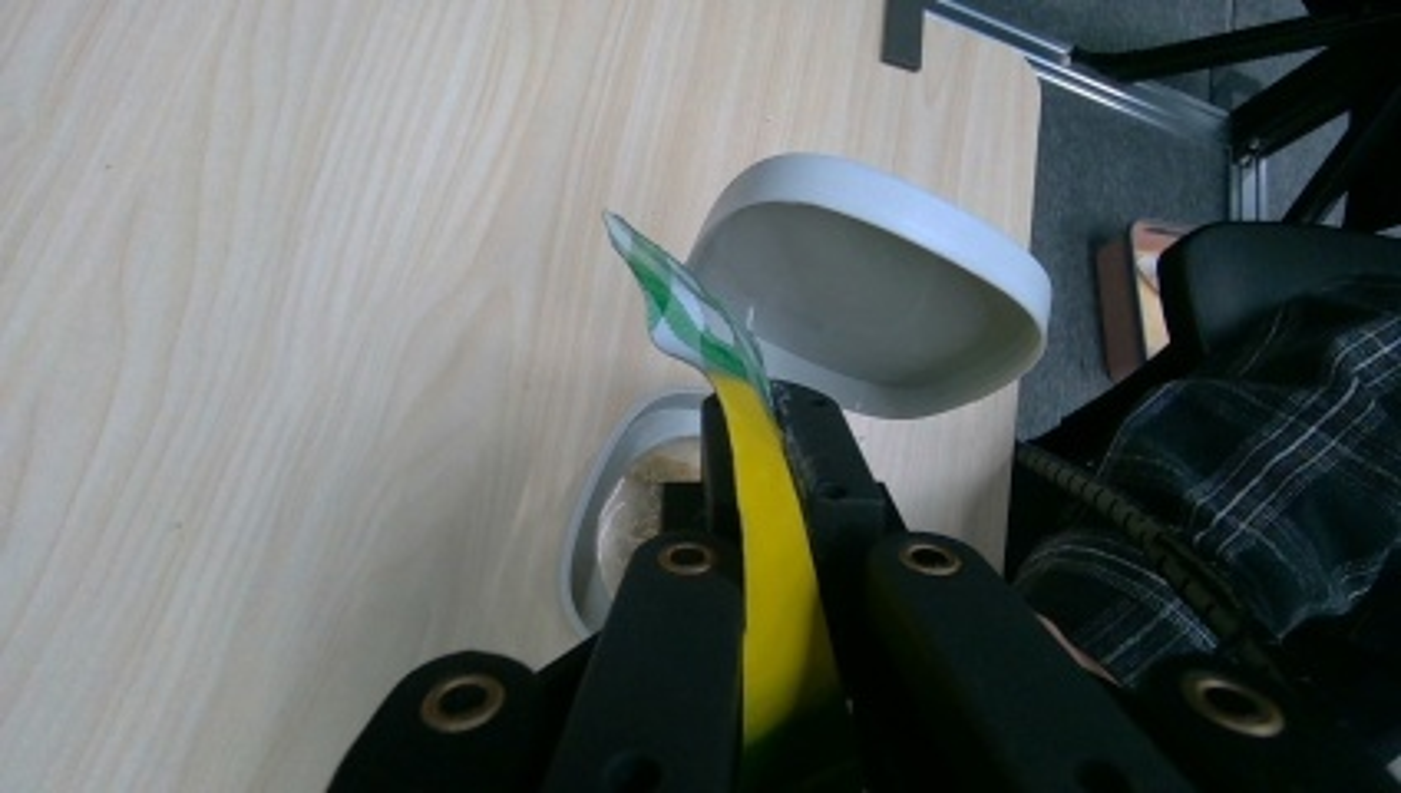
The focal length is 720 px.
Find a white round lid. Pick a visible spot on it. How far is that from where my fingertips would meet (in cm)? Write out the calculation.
Where the fingertips would meet: pixel (762, 443), depth ~ 11.4 cm
White round lid: pixel (887, 295), depth ~ 15.9 cm
Ahead = object depth - fingertip depth = 15.9 - 11.4 = 4.5 cm
Right of the fingertips ~ 3.2 cm
Down from the fingertips ~ -3.0 cm
Distance = sqrt(ahead**2 + right**2 + down**2) = sqrt(4.5**2 + 3.2**2 + (-3.0)**2) = 6.3 cm
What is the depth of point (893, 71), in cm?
36.6
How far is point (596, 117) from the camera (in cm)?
32.0
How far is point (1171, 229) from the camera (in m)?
1.21
